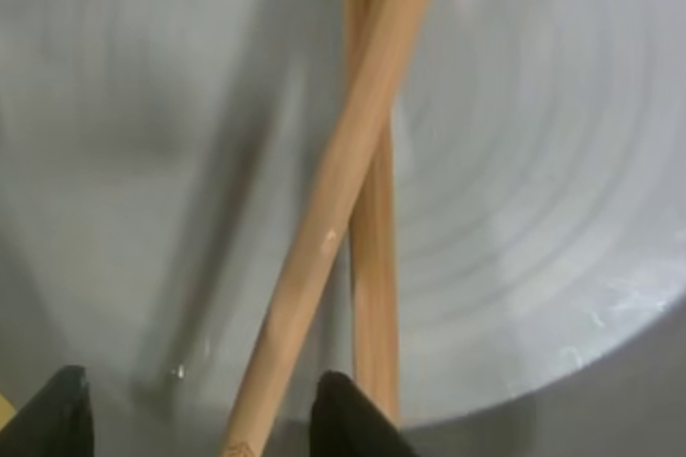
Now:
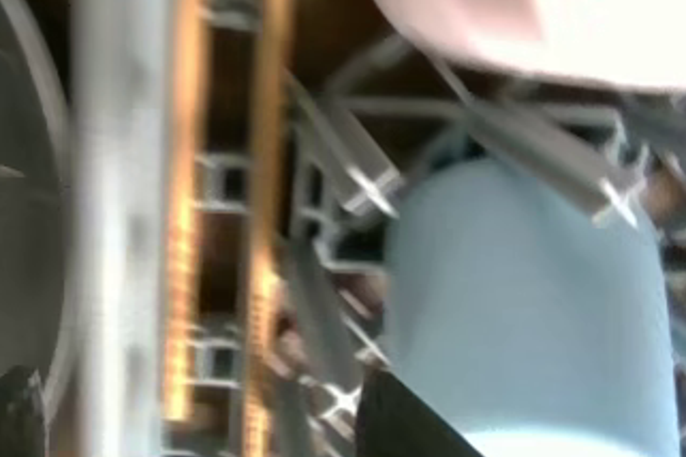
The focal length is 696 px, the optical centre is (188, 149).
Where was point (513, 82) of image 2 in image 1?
out of view
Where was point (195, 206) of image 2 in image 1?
out of view
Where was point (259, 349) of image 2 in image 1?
out of view
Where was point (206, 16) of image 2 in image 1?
out of view
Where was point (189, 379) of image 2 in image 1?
out of view
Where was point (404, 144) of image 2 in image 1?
out of view
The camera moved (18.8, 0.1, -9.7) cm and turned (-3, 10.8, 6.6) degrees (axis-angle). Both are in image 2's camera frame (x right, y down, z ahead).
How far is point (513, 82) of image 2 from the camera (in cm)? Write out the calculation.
In image 1: out of view, so can't triangulate
Depth ≈ 21.4 cm
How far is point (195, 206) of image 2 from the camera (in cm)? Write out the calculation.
In image 1: out of view, so can't triangulate
Depth ≈ 22.6 cm
